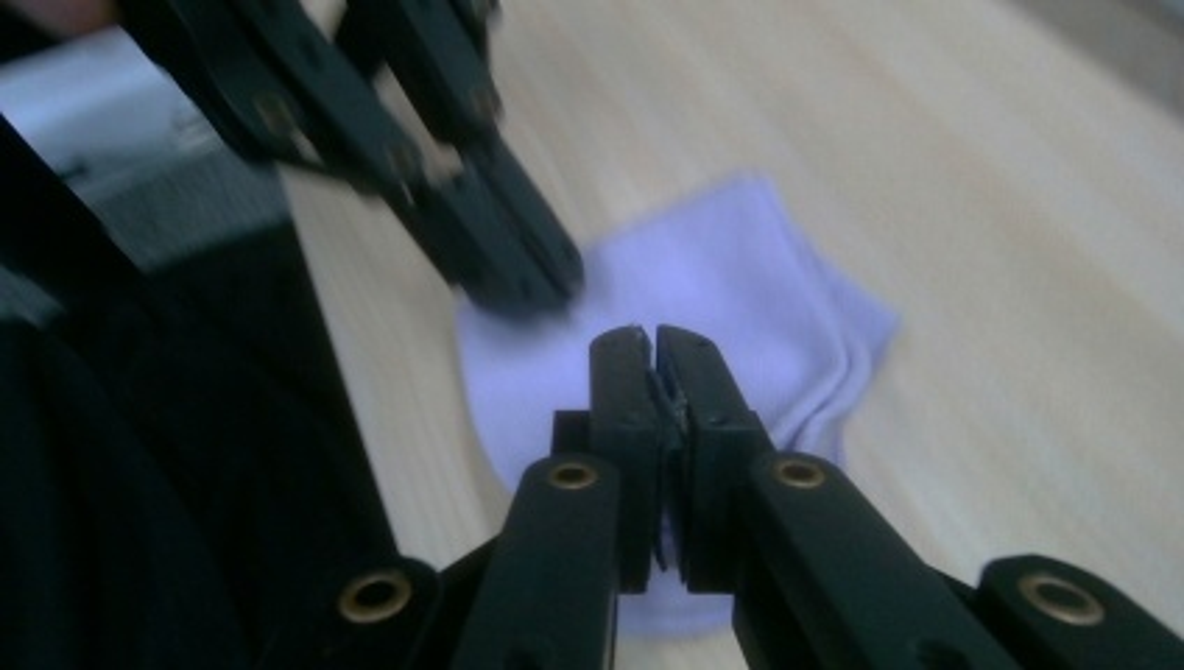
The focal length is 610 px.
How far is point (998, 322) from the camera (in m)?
0.153
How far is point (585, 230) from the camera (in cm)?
17.9
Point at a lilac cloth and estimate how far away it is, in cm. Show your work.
Position in the image: (713, 272)
Edges: (462, 346), (885, 309)
Apparent size = √((885 − 462)² + (346 − 309)²) = 425 px
Real size ≈ 10.9 cm
Depth = focal length × real size / apparent size = 610 × 10.9 / 425 = 15.6 cm
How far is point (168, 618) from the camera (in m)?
0.230
